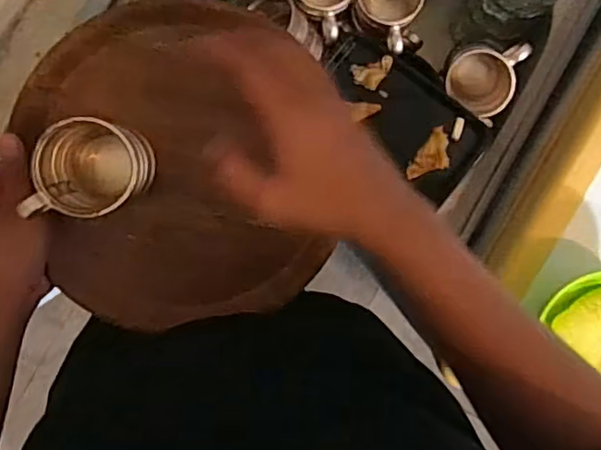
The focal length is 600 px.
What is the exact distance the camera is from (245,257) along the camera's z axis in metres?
0.569

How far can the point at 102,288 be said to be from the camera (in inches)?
21.57

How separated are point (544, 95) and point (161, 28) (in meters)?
0.442

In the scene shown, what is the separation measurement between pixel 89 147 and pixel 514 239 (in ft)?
1.420

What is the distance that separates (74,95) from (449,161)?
1.278 ft

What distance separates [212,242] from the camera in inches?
22.23

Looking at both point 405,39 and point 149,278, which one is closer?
point 149,278

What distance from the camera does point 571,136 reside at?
2.067 feet

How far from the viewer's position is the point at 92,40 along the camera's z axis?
1.710 feet

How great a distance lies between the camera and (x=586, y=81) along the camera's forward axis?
66.4cm

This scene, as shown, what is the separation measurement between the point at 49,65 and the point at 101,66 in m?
0.042

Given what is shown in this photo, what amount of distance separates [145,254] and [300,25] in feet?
0.969

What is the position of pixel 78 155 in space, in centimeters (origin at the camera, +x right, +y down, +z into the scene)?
(-19.3, -6.2, 53.6)

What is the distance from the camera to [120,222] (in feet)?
1.789

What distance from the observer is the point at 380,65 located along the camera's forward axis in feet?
2.206

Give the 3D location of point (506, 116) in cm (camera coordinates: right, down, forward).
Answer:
(24.0, -12.7, 67.8)

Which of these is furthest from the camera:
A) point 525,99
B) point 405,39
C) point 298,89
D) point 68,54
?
point 405,39

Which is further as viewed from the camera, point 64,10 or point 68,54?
point 64,10

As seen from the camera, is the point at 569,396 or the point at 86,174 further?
the point at 86,174

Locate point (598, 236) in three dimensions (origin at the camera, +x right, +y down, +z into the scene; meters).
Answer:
(0.313, 0.012, 0.615)

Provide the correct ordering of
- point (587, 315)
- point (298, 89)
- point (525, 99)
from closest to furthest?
point (298, 89) < point (587, 315) < point (525, 99)

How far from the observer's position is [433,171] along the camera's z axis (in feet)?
2.177

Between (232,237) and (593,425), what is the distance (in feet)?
1.086
